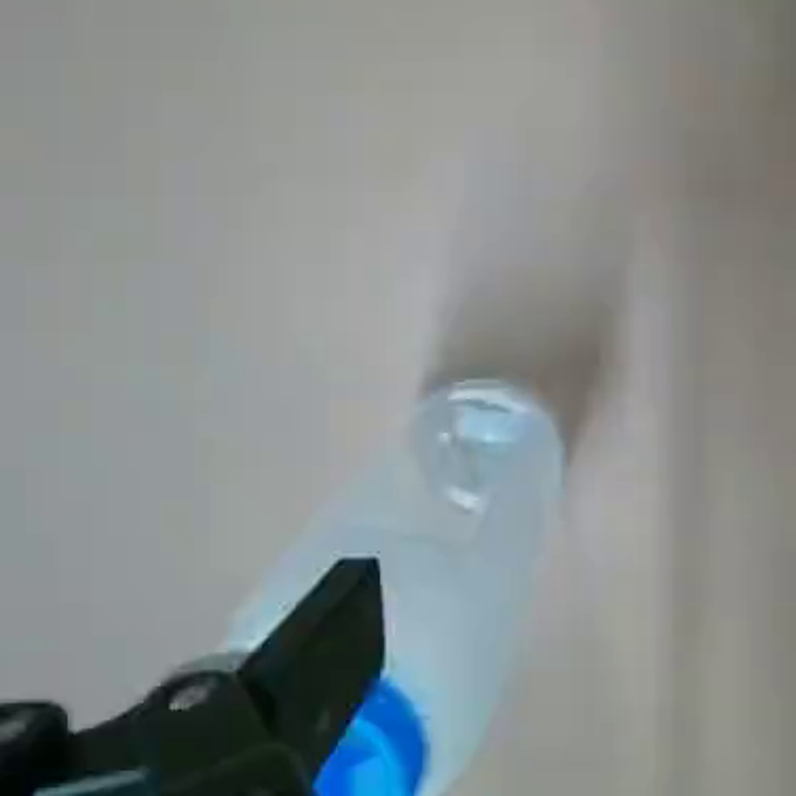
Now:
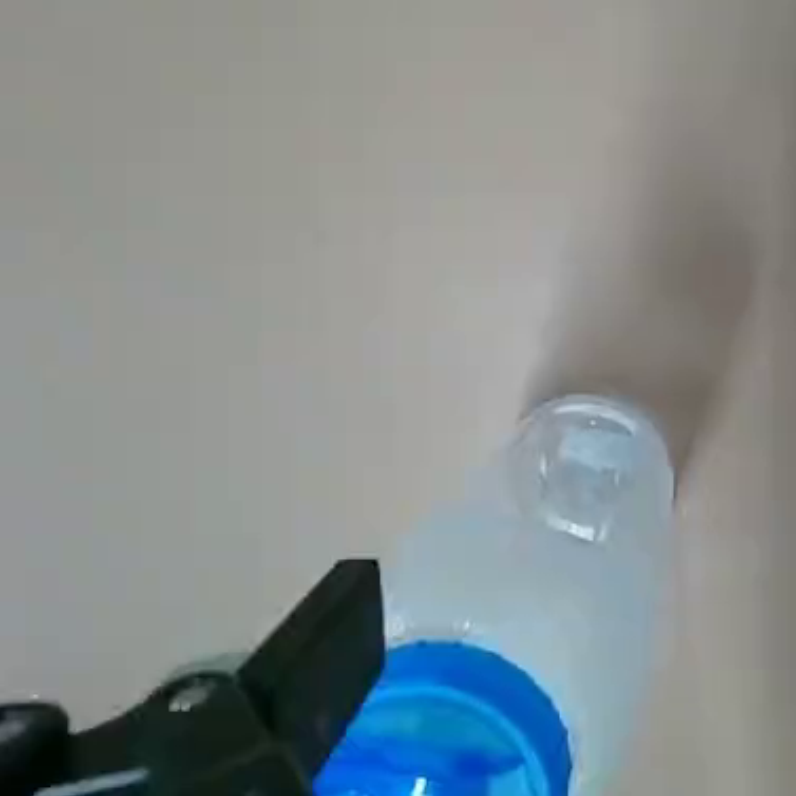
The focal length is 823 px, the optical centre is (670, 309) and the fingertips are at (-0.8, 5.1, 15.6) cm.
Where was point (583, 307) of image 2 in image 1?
[469, 298]
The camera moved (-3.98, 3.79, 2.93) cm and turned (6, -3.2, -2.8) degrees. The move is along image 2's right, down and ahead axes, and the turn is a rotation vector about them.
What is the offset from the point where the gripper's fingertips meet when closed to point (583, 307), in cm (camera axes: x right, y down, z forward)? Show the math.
Match in image 1: (469, 298)
Lens distortion: small
Corrected for the turn = (469, 298) rotated by (-6, 3.2, 2.8) degrees = (515, 375)
Parallax in x = 515 - 583 = -68 px
Pixels from centre = 515 - 670 = -155 px
Depth = (focal length × move right - pixels from centre × move ahead) / parallax = (823 × (-3.98) - (-155) × 2.93) / (-68) = (-3275.54 - (-454.15)) / (-68) = -2821.39 / (-68) = 41.5 cm
Right of the camera = (x - centre x) × depth / focal length = (583 - 670) × 41.5 / 823 = -4.4 cm
Down from the camera = (y - centre y) × depth / focal length = (307 - 309) × 41.5 / 823 = -0.1 cm
From the fingertips = (right, down, depth) - fingertips = (-4.4, -0.1, 41.5) - (-0.8, 5.1, 15.6) = (-3.6, -5.2, 25.9) cm
Is that point where the fingertips would close? no
